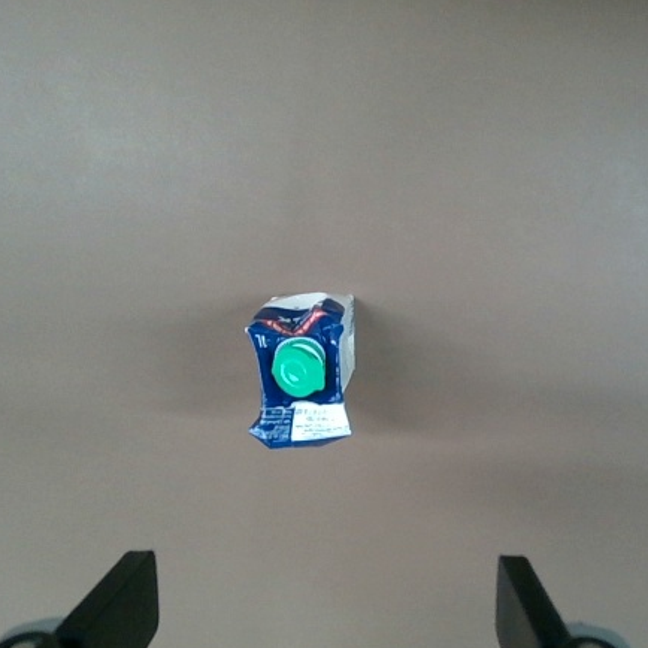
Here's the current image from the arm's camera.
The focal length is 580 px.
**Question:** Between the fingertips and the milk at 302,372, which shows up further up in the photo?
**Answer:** The milk at 302,372.

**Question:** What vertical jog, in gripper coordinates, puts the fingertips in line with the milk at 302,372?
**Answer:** Up by 0.031 m.

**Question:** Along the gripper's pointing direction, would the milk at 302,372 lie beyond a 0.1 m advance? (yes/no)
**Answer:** Yes.

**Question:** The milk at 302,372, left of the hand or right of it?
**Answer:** left

